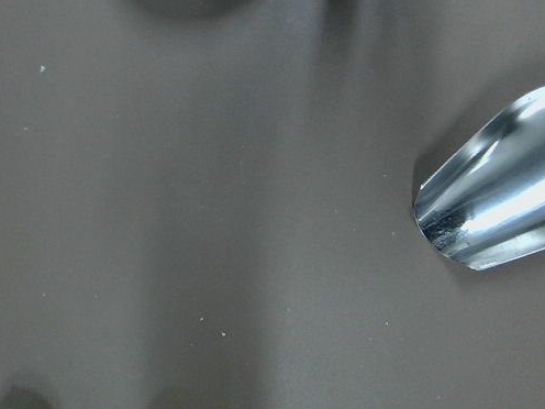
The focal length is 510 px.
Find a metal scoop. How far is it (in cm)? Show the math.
Pixel: (504, 199)
Endpoints: (490, 121), (533, 252)
Size in pixels = √((533 - 490)² + (252 - 121)²) = 138 px
Actual size ≈ 9.5 cm
Depth = focal length × actual size / size in pixels = 510 × 9.5 / 138 = 35.1 cm
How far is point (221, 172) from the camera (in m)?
0.382
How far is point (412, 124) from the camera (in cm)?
37.0
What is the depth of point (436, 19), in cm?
37.4
